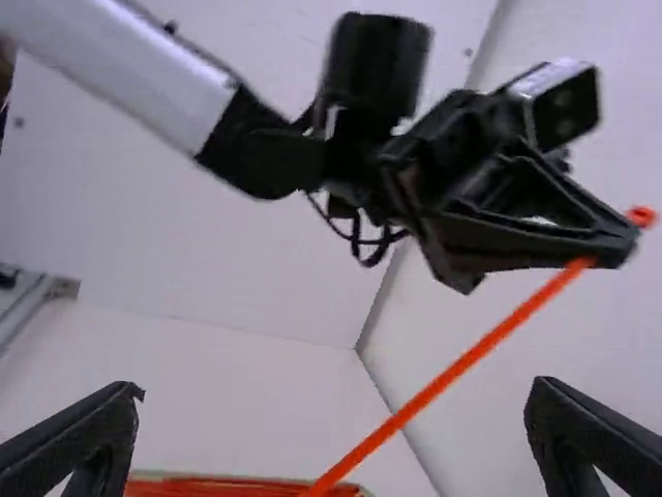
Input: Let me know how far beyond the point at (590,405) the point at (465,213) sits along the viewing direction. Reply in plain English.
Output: Along the optical axis, the point at (465,213) is offset behind the point at (590,405) by 12 cm.
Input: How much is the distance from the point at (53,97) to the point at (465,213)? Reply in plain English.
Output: The real-world distance between the point at (53,97) and the point at (465,213) is approximately 74 cm.
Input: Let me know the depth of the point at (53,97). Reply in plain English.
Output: Seen from the camera, the point at (53,97) lies at a depth of 66 cm.
